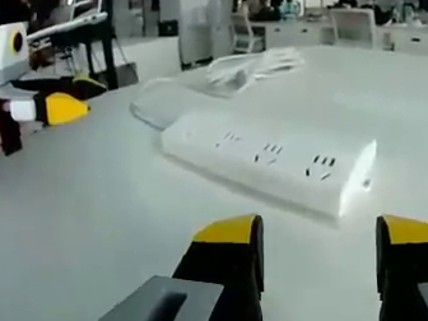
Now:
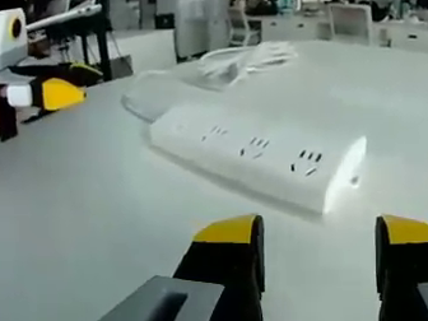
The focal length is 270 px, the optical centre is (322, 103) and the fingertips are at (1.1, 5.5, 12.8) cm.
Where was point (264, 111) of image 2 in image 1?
[272, 117]
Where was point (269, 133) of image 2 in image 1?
[282, 139]
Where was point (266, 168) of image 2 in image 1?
[282, 174]
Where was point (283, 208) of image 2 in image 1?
[298, 212]
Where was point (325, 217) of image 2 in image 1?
[339, 220]
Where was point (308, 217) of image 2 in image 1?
[322, 220]
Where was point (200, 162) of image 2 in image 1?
[215, 169]
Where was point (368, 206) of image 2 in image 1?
[377, 209]
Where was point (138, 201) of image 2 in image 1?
[152, 209]
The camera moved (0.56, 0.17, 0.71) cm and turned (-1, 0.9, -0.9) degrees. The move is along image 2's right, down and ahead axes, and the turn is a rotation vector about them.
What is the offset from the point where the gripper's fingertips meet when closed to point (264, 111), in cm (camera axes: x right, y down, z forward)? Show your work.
Match in image 1: (272, 117)
Lens distortion: small
With the camera's turn undone = (272, 117) rotated by (1, -0.9, 0.9) degrees = (267, 111)
Shift in x = 267 - 264 = 3 px, too small to triangulate
Estimated depth: about 35.0 cm
Right of the camera = (x - centre x) * depth / focal length = (264 - 322) * 35.0 / 270 = -7.5 cm
Down from the camera = (y - centre y) * depth / focal length = (111 - 103) * 35.0 / 270 = 1.0 cm
Offset = (right, down, depth) - fingertips = (-7.5, 1.0, 35.0) - (1.1, 5.5, 12.8) = (-8.6, -4.5, 22.2) cm
Would closing now pinch that exact spot? no
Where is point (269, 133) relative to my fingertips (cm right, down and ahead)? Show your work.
Match in image 1: (282, 139)
Lens distortion: small
With the camera's turn undone = (282, 139) rotated by (1, -0.9, 0.9) degrees = (277, 134)
Shift in x = 277 - 269 = 8 px, too small to triangulate
Estimated depth: about 21.8 cm
Right of the camera = (x - centre x) * depth / focal length = (269 - 322) * 21.8 / 270 = -4.3 cm
Down from the camera = (y - centre y) * depth / focal length = (133 - 103) * 21.8 / 270 = 2.4 cm
Offset = (right, down, depth) - fingertips = (-4.3, 2.4, 21.8) - (1.1, 5.5, 12.8) = (-5.4, -3.1, 9.0) cm
Would closing now pinch that exact spot? no
